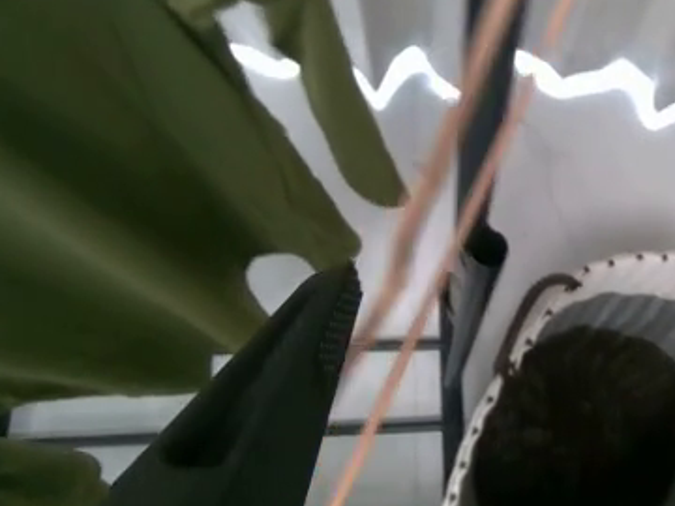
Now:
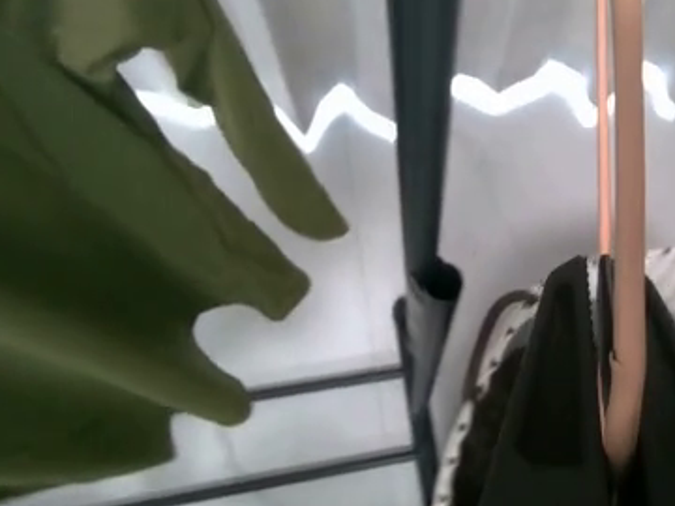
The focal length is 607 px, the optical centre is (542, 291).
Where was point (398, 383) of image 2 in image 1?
[435, 354]
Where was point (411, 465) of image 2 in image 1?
[438, 435]
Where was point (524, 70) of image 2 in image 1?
[593, 60]
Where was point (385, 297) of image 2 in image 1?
[433, 269]
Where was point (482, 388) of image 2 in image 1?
[514, 365]
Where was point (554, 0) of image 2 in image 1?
out of view
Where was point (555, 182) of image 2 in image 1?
[613, 177]
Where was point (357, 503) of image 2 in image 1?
[382, 464]
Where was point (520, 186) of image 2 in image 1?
[577, 177]
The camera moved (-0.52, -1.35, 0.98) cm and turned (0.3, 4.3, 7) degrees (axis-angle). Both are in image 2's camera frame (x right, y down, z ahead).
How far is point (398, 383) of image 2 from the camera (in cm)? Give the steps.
Same point in image 1: (435, 354)
Lens distortion: small
With the camera's turn undone = (435, 354) rotated by (-0.3, -4.3, -7) degrees = (396, 374)
Parallax in y = 374 - 383 = -9 px, too small to triangulate
Estimated depth ≈ 105.2 cm
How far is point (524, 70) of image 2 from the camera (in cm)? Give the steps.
Same point in image 1: (593, 60)
Lens distortion: small
With the camera's turn undone = (593, 60) rotated by (-0.3, -4.3, -7) degrees = (519, 62)
Parallax in y = 62 - 70 = -8 px, too small to triangulate
Estimated depth ≈ 119.2 cm
